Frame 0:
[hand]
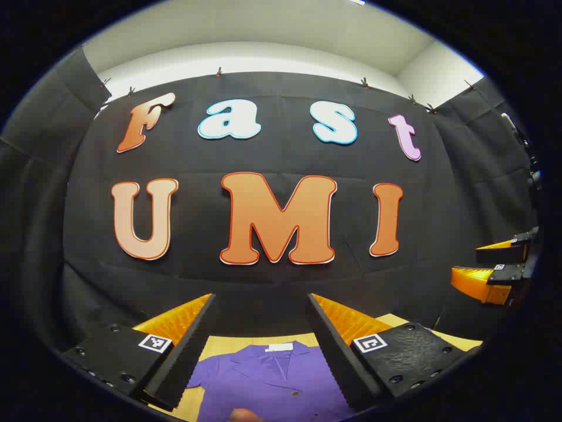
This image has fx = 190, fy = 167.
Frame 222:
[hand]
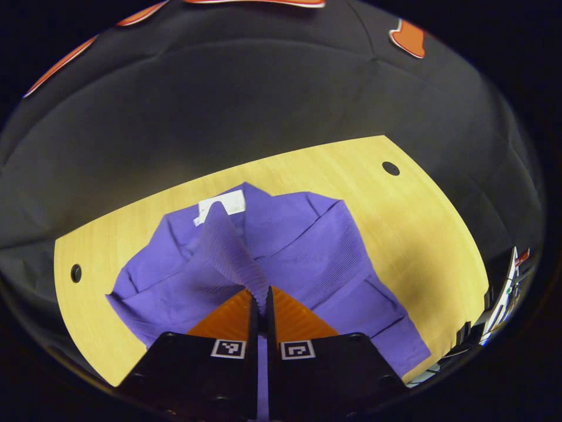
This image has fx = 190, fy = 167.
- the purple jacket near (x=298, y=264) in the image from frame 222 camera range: 0.305 metres
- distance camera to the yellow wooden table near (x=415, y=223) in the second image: 0.363 metres
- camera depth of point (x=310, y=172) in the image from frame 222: 0.423 metres
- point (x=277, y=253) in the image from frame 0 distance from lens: 0.403 metres
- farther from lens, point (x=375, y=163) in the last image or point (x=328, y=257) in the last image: point (x=375, y=163) in the last image
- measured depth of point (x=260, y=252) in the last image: 0.318 metres
